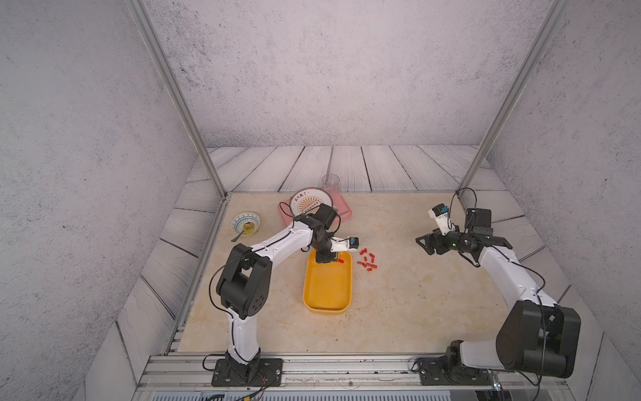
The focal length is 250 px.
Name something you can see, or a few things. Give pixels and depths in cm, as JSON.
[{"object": "clear plastic cup", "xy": [331, 182], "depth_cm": 122.3}]
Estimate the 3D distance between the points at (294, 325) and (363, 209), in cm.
58.4
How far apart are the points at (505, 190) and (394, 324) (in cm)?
65.9
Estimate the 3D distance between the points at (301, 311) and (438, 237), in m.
0.51
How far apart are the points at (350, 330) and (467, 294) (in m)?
0.45
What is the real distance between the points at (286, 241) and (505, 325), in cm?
46.2
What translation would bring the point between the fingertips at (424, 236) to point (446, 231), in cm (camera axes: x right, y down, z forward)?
3.3, -2.3, -9.6
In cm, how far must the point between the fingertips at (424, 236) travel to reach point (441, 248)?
10.6
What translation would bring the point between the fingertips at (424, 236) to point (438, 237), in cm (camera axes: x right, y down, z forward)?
0.2, -0.8, -10.8
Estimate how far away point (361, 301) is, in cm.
89.2
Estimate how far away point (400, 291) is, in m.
0.92
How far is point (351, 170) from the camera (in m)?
1.18
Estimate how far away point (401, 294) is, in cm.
90.7
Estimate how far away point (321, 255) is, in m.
0.83
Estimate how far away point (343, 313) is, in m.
0.86
